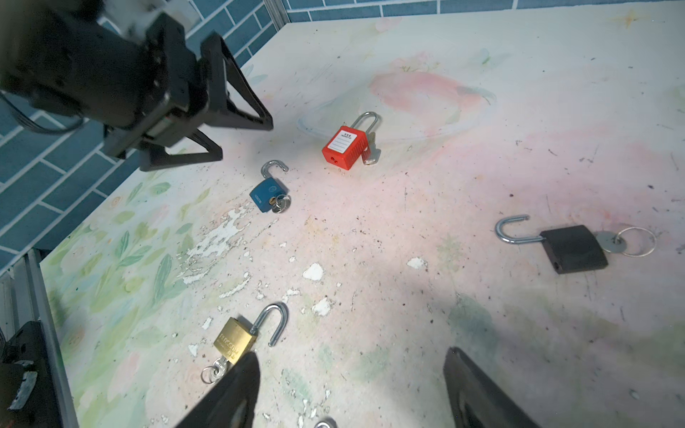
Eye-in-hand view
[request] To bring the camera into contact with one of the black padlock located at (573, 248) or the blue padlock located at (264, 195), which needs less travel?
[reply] the black padlock
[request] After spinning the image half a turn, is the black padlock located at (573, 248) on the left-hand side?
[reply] yes
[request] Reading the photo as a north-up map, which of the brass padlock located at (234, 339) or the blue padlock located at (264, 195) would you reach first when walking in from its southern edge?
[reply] the brass padlock
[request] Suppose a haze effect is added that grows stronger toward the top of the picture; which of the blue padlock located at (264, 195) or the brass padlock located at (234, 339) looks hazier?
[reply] the blue padlock
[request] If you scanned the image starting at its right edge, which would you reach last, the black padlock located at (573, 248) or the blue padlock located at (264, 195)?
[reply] the blue padlock
